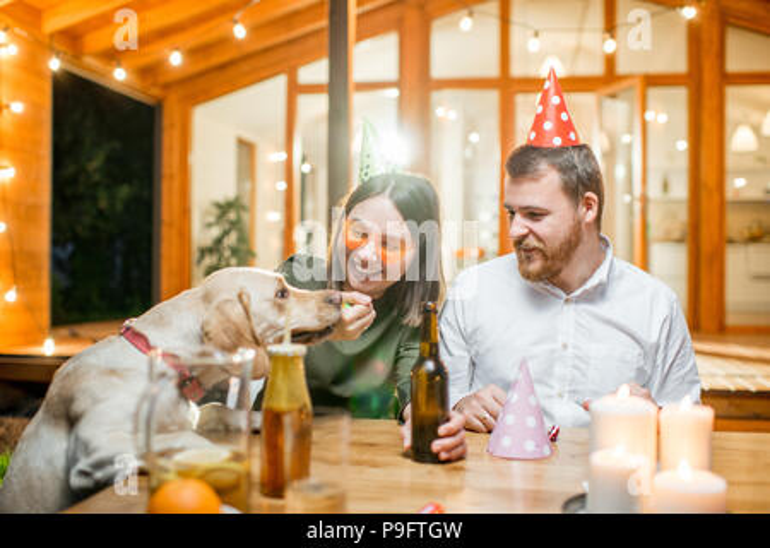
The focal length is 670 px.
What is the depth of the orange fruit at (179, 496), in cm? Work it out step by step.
Edges: (148, 501), (221, 501)
Physical size: about 7.9 cm
Apparent size = 221 - 148 = 73 px
Depth = focal length * physical size / apparent size = 670 * 7.9 / 73 = 72.5 cm
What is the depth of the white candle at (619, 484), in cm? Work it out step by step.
Edges: (618, 447), (618, 513)
Physical size: about 7.7 cm
Apparent size = 513 - 447 = 66 px
Depth = focal length * physical size / apparent size = 670 * 7.7 / 66 = 78.2 cm
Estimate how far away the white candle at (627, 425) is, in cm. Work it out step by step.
Edges: (589, 403), (655, 464)
Physical size: about 10.9 cm
Apparent size = sqrt((655 - 589)^2 + (464 - 403)^2) = 90 px
Depth = focal length * physical size / apparent size = 670 * 10.9 / 90 = 81.1 cm
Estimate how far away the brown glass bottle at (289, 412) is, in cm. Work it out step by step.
Edges: (287, 344), (282, 498)
Physical size: about 19.3 cm
Apparent size = sqrt((287 - 282)^2 + (498 - 344)^2) = 154 px
Depth = focal length * physical size / apparent size = 670 * 19.3 / 154 = 84.0 cm
